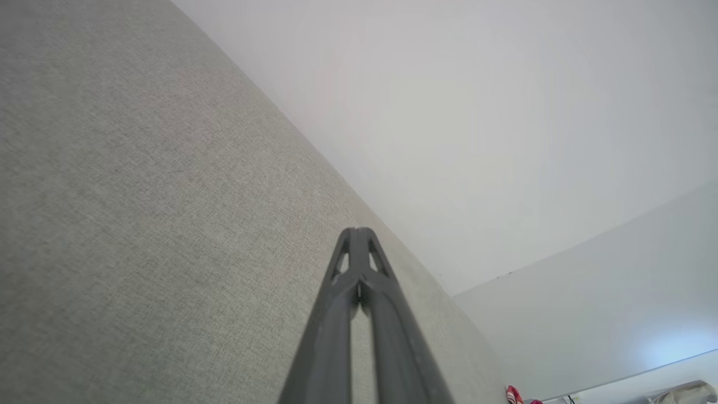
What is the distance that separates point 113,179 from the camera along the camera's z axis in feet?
0.540

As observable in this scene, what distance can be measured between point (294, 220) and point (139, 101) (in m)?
0.162

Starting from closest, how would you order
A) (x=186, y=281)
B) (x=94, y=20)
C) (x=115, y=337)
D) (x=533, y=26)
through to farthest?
(x=115, y=337) < (x=186, y=281) < (x=94, y=20) < (x=533, y=26)

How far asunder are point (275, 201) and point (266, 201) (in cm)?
1.2

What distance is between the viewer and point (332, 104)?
0.556 meters

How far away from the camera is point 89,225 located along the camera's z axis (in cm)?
14.3

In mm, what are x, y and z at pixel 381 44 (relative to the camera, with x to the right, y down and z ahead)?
(42, -268, 496)

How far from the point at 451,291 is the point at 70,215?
89.1cm

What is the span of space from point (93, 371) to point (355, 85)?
20.60 inches

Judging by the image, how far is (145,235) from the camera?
16.2 centimetres

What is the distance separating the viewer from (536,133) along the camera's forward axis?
0.560 m

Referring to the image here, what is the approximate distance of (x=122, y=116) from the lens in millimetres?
193

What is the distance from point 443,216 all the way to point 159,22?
64.3cm

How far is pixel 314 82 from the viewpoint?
534 millimetres

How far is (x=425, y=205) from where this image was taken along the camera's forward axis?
67.7 cm

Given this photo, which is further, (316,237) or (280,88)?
(280,88)

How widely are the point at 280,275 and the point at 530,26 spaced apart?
1.812ft

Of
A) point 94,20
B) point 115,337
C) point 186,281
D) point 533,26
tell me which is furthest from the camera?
point 533,26

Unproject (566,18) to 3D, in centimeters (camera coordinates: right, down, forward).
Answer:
(35.0, -29.0, 44.4)

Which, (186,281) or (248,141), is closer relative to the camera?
(186,281)

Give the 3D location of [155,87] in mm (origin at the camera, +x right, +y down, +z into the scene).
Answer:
(-177, -91, 236)

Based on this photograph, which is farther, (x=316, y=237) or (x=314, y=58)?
(x=314, y=58)

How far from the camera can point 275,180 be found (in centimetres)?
29.0
